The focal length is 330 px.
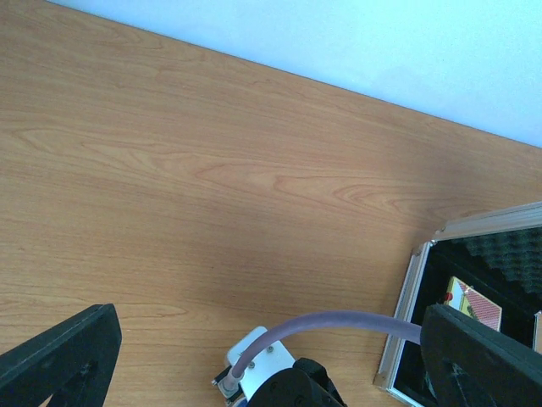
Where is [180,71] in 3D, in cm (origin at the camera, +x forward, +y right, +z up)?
(46.8, -12.4, 19.0)

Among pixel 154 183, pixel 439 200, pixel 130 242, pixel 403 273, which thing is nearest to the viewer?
pixel 130 242

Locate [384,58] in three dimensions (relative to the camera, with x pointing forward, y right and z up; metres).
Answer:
(0.507, 0.180, 0.225)

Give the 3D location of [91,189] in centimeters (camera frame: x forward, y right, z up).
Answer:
(37.4, -20.0, 1.8)

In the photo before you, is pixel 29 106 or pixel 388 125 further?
pixel 388 125

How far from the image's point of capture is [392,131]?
0.568 metres

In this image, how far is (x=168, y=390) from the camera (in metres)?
0.332

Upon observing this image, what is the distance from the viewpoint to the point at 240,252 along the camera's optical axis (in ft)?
1.333

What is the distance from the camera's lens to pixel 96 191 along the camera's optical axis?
0.375m

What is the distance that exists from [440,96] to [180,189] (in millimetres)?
475

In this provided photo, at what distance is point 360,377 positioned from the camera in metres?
0.402

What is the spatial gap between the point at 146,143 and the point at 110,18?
0.675ft

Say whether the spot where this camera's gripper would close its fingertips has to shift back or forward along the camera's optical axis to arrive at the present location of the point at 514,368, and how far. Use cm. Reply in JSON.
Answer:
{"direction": "back", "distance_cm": 3.5}

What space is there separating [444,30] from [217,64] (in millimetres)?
324

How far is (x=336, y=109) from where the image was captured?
54.2 centimetres

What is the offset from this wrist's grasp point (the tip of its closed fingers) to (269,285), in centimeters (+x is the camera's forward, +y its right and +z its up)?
(30.9, 0.2, -6.3)

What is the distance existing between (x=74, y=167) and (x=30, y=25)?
208mm

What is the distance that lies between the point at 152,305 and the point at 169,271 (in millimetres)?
40

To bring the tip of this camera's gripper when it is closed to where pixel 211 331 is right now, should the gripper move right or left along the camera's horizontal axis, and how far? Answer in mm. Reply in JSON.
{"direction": "left", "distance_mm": 63}

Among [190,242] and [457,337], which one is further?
[190,242]

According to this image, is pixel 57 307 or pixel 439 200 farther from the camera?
pixel 439 200

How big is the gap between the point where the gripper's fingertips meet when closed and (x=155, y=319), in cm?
29.5

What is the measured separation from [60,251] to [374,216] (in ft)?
1.332

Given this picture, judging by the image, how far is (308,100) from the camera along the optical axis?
528 mm

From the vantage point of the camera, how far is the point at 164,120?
17.07 inches

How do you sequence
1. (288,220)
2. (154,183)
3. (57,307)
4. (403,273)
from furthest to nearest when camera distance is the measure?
(403,273), (288,220), (154,183), (57,307)

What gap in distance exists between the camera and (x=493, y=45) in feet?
1.544
